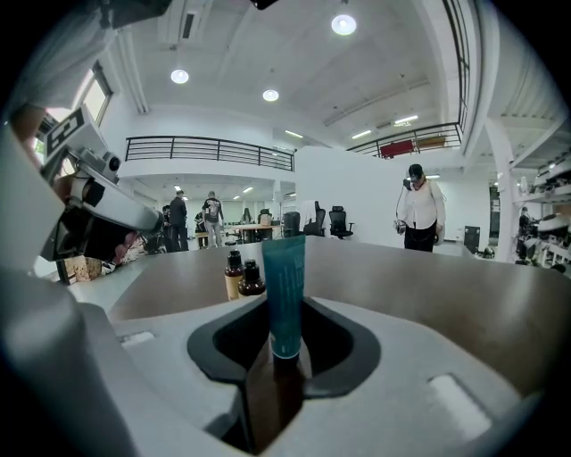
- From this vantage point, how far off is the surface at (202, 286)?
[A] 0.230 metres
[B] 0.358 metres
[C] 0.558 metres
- [A]
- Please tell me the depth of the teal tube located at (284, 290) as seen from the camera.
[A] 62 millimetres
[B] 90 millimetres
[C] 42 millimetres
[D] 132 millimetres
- [B]
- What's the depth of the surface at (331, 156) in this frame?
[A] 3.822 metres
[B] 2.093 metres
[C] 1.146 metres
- [A]
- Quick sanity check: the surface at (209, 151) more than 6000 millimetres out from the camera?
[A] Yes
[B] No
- [B]
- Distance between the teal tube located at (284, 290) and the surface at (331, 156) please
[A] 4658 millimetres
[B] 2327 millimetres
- [A]
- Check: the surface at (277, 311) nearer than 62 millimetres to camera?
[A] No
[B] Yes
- [A]
